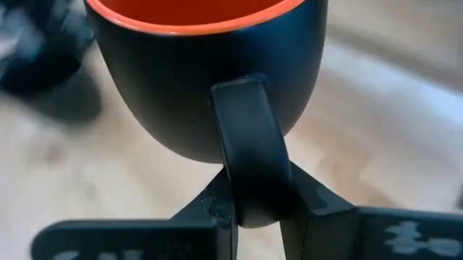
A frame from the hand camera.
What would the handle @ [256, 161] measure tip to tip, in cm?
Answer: It comes to about 4.8cm.
